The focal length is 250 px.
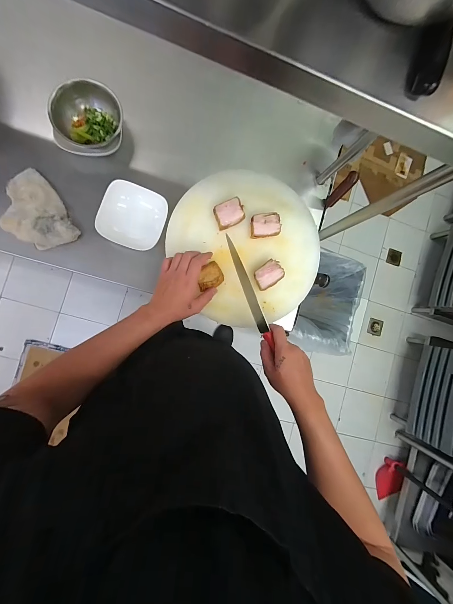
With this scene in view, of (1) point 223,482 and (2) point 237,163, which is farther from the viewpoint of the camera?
(2) point 237,163

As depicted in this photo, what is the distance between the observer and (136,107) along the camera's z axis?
0.67 meters

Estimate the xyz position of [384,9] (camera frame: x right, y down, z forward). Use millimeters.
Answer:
(140, -261, 224)

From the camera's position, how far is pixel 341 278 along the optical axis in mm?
1036

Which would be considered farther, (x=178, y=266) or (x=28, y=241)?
(x=28, y=241)

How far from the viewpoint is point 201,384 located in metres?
0.47

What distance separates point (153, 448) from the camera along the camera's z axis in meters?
0.41

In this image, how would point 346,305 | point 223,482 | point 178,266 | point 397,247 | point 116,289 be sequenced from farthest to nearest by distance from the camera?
point 397,247
point 116,289
point 346,305
point 178,266
point 223,482

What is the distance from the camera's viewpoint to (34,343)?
1368 mm

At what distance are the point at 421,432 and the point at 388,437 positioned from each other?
302 millimetres

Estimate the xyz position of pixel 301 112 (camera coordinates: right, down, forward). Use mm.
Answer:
(203, -510, 679)

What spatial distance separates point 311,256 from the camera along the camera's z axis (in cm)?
60.2

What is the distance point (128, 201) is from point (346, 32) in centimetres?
49.1

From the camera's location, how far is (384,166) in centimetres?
168.9

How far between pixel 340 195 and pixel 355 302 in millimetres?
462

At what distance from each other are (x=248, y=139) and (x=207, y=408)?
28.50 inches

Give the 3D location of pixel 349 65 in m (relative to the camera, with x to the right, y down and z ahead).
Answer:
(0.138, -0.266, 0.283)

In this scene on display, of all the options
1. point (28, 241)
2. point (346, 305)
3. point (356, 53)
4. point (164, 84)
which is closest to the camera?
point (356, 53)

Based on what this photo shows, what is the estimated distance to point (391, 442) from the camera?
164.2 centimetres

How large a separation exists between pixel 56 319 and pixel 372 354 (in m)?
1.96

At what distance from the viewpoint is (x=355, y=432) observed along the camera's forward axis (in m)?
1.64

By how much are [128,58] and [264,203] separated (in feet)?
1.60
